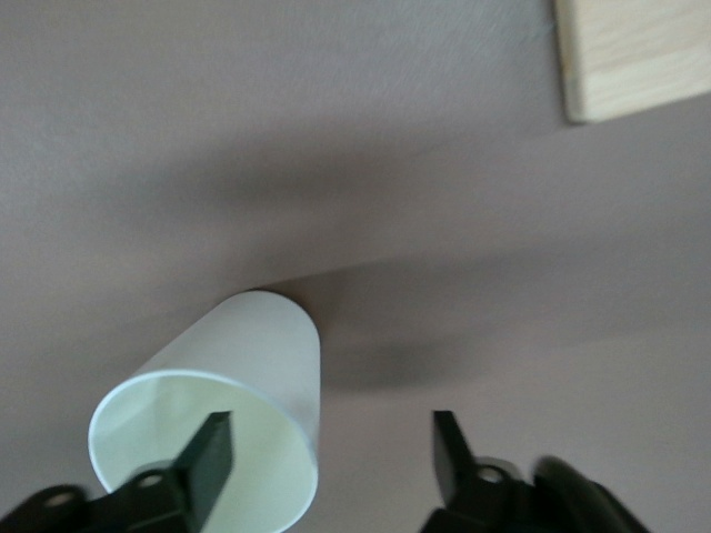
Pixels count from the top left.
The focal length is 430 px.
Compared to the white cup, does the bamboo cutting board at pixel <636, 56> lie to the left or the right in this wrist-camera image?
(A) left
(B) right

(B) right

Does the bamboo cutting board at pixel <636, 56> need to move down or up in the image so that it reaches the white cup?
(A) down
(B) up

(A) down

